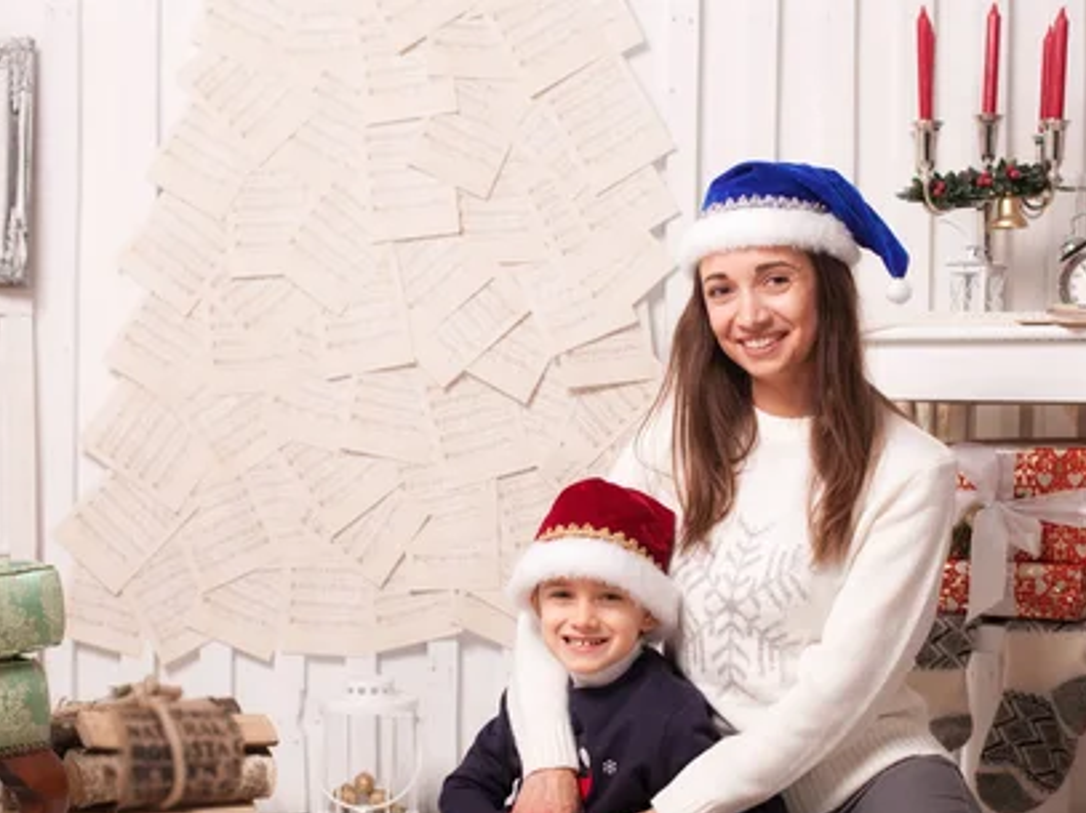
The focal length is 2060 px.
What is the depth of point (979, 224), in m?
3.037
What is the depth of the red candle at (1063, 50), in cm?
293.9
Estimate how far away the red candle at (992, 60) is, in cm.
296.1
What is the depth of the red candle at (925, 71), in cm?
298.6
